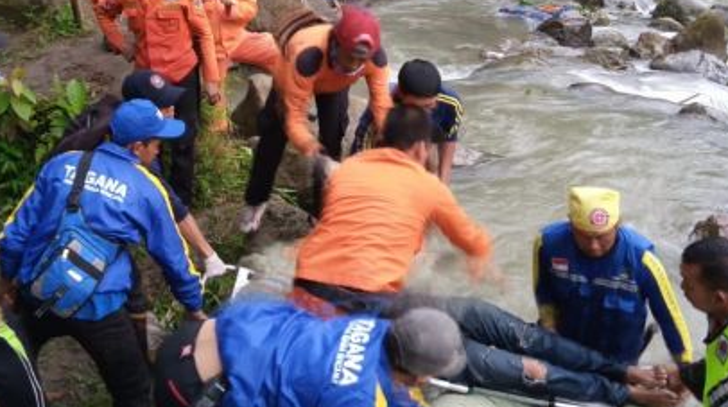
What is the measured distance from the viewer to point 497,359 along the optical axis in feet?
14.6

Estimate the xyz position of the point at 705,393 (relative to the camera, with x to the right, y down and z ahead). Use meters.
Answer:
(1.45, 0.81, 3.87)

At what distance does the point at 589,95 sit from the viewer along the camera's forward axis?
11063mm

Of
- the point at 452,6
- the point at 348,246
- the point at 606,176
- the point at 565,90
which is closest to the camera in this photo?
the point at 348,246

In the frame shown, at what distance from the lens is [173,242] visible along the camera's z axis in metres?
3.57

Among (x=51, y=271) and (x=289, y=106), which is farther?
(x=289, y=106)

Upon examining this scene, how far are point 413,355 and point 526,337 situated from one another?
1.94 m

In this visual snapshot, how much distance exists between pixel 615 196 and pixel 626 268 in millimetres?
377

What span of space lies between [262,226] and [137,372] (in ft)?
7.80

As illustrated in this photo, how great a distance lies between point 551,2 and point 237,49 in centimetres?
1028

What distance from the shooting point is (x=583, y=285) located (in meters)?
4.49

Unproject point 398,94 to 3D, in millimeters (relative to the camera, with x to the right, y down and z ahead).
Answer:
(191, -605, 4968)

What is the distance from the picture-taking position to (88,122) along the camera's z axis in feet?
15.3

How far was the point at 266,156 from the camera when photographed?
566 cm

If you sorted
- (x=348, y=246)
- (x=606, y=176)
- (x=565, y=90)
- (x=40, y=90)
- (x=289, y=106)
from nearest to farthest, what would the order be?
(x=348, y=246)
(x=289, y=106)
(x=40, y=90)
(x=606, y=176)
(x=565, y=90)

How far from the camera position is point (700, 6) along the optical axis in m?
16.3

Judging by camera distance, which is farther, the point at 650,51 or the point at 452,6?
the point at 452,6

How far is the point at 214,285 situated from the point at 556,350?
1978 mm

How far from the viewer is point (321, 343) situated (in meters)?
2.90

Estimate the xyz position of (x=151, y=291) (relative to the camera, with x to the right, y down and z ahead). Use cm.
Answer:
(-128, 53, 528)

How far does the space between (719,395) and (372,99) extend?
2.67 metres

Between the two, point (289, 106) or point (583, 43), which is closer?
point (289, 106)

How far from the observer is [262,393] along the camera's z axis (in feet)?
9.52
